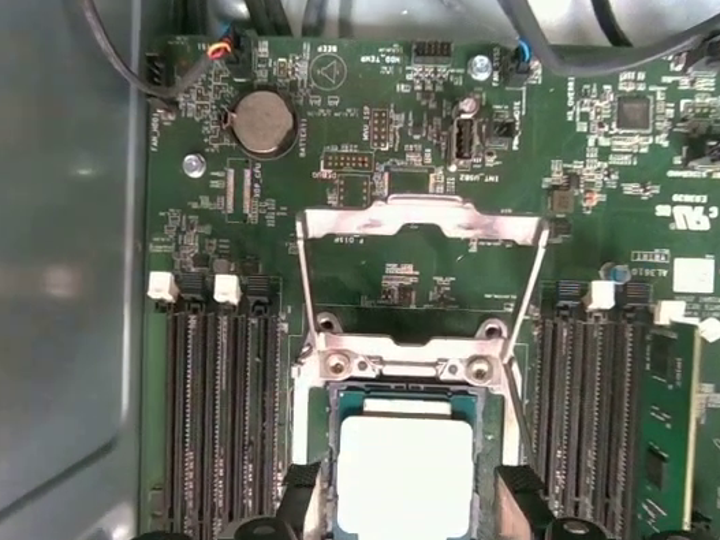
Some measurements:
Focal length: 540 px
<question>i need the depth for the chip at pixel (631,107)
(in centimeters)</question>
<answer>18.1 cm</answer>
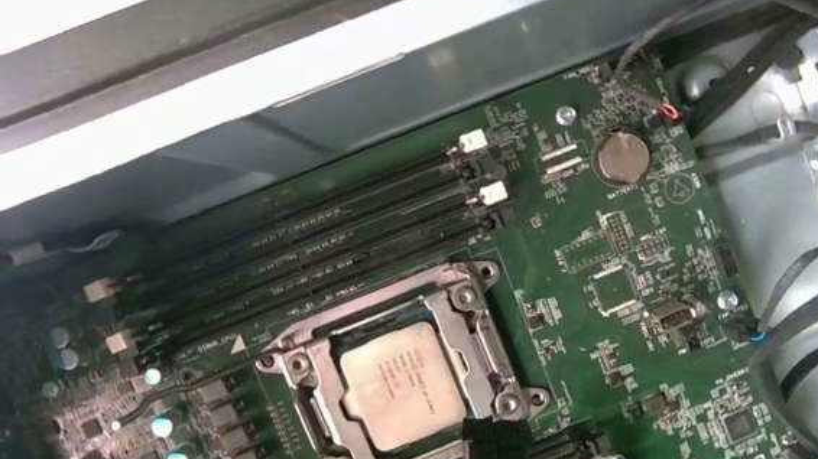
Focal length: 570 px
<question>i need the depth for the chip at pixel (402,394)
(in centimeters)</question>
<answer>22.4 cm</answer>
